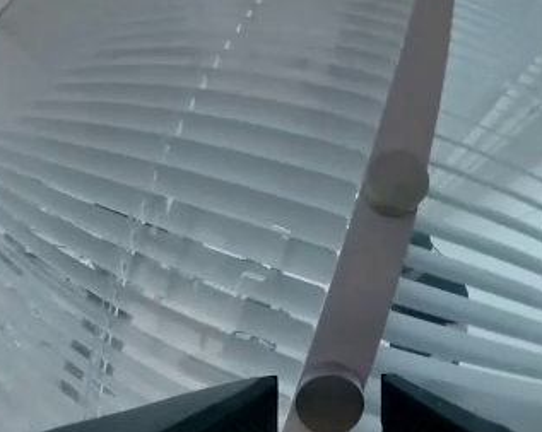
Input: How far do you reckon the spot at x=322, y=352 is from the spot at x=318, y=427? Give it in metres.
Output: 0.037
Input: Give the depth of the spot at x=397, y=154 relative to the camera. Give it in metres.
Output: 0.117
Input: Can you tell how far the spot at x=390, y=286 is from the camera? Give it in metres.
Output: 0.108
Input: What is the distance between the camera and the spot at x=318, y=427? Give it in metres.
Output: 0.093
Input: How far away does the spot at x=322, y=352 sit from the point where this was shot? Give it in metres.
Output: 0.105
